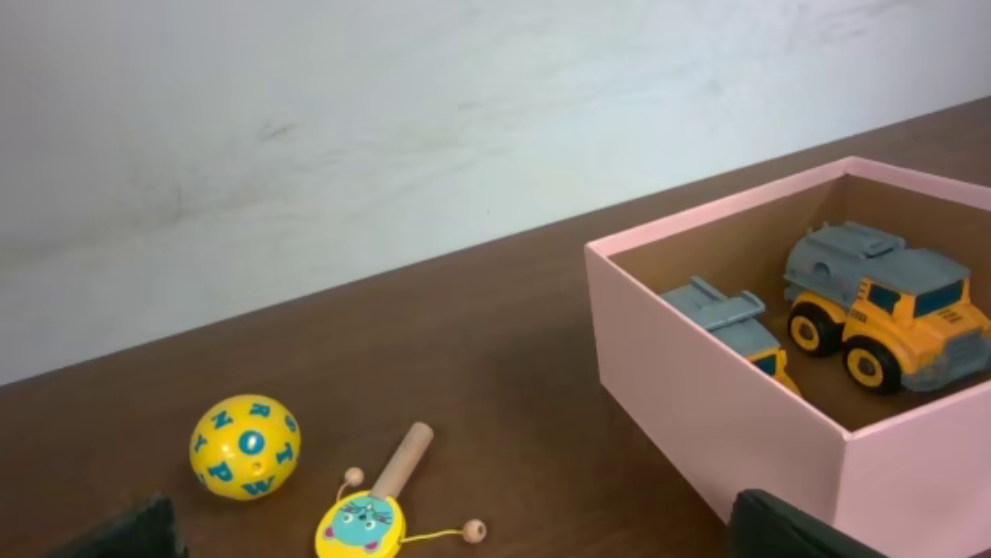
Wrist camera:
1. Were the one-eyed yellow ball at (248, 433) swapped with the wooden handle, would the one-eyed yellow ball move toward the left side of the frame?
no
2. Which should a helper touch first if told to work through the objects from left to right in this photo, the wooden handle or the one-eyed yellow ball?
the one-eyed yellow ball
